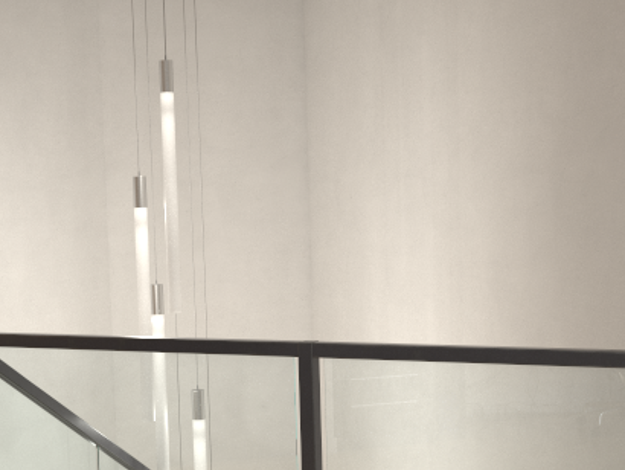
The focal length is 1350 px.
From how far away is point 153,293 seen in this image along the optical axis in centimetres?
625

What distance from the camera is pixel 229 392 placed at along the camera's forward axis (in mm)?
4666

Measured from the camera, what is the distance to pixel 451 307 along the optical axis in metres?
6.27

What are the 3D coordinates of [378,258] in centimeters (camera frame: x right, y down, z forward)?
(35, 13, 712)

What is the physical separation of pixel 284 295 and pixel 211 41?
1554 mm

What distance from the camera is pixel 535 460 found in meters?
4.19

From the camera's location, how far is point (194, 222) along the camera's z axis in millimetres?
7949

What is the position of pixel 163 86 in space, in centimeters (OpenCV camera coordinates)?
(-65, -65, 595)

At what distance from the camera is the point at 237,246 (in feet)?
26.4

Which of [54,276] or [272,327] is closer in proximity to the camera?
[54,276]

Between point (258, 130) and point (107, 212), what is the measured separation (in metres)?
1.03

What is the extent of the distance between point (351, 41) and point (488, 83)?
169 cm

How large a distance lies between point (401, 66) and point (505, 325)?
161cm

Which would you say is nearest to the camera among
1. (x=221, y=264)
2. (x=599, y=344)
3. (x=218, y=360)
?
(x=218, y=360)

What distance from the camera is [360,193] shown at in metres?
7.34

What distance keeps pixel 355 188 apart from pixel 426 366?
3135 mm

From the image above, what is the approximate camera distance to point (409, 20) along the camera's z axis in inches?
261

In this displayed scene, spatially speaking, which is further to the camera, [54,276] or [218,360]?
[54,276]

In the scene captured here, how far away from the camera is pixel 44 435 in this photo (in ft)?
16.5

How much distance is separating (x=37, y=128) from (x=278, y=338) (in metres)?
1.96

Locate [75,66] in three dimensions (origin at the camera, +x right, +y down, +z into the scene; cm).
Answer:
(-131, -93, 754)

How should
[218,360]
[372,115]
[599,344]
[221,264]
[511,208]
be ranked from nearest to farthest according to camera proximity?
[218,360]
[599,344]
[511,208]
[372,115]
[221,264]
